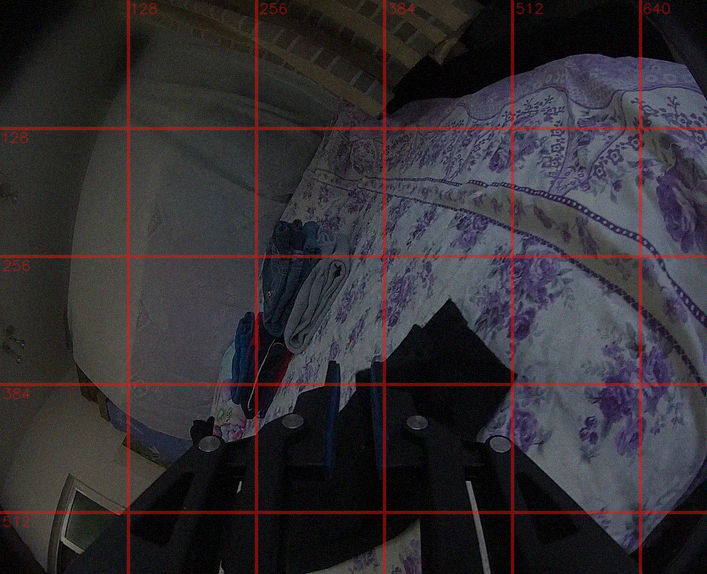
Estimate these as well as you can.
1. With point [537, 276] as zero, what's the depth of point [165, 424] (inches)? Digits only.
42.1
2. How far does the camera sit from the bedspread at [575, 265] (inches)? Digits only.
4.6
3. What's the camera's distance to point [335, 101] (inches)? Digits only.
27.9
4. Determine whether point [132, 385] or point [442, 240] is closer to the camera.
point [442, 240]
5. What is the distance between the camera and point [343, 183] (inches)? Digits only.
27.4
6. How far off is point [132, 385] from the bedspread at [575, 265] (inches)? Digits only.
67.8
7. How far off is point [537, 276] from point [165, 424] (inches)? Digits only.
71.3
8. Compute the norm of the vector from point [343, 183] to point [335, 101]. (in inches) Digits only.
13.0
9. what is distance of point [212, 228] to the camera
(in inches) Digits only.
33.3
